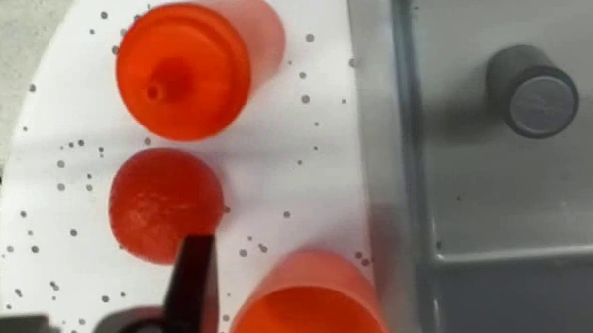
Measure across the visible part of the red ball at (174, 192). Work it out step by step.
True size ≈ 4.3 cm
Edge pixels: (114, 237), (209, 167)
Size in the image = √((209 - 114)² + (237 - 167)²) = 118 px
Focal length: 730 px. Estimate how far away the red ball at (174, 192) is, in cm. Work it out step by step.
Depth = focal length × true size / size in the image = 730 × 4.3 / 118 = 26.6 cm
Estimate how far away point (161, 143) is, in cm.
28.4
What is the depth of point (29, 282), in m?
0.32
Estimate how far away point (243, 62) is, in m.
0.19
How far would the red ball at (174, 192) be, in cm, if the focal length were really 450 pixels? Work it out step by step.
Depth = focal length × true size / size in the image = 450 × 4.3 / 118 = 16.4 cm
